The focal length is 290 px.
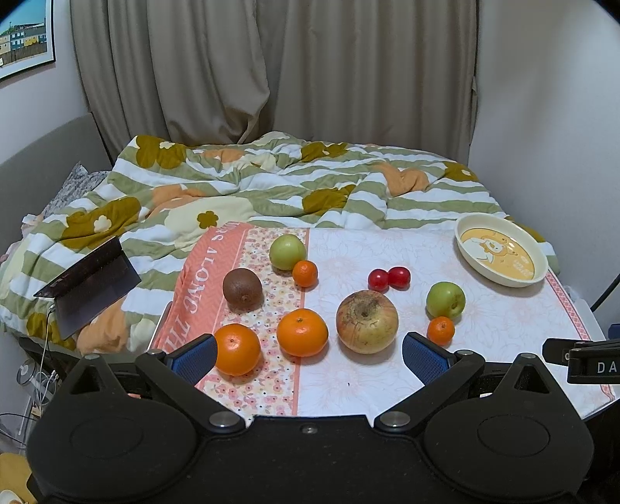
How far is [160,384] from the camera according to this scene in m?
0.074

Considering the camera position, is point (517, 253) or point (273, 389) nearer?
point (273, 389)

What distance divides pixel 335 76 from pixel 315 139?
0.382m

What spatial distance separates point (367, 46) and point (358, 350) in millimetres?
1434

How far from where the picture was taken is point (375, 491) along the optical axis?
0.131ft

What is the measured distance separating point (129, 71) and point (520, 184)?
195.9 cm

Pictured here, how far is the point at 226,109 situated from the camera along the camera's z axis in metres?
1.230

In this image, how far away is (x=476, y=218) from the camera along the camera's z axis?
0.501m

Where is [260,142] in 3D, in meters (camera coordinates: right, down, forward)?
(-0.246, -0.630, 1.313)

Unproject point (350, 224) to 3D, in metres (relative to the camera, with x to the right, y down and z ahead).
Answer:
(0.110, -0.126, 0.775)

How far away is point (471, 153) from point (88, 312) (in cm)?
179.3

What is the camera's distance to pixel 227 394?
290mm

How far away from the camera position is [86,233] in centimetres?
76.0

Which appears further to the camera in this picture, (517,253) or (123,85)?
(123,85)

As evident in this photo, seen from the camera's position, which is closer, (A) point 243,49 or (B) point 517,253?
(B) point 517,253

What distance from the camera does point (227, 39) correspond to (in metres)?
0.974

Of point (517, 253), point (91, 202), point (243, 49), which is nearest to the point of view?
point (517, 253)

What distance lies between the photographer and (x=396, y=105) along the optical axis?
1311 mm

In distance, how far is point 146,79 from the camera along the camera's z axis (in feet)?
3.520

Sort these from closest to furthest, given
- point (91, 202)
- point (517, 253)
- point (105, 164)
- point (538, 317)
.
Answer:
point (538, 317) → point (517, 253) → point (91, 202) → point (105, 164)

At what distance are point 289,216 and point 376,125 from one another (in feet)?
2.960

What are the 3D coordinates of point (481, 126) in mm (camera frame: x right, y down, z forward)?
(871, -731, 1146)

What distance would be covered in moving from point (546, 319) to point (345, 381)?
1.135 feet
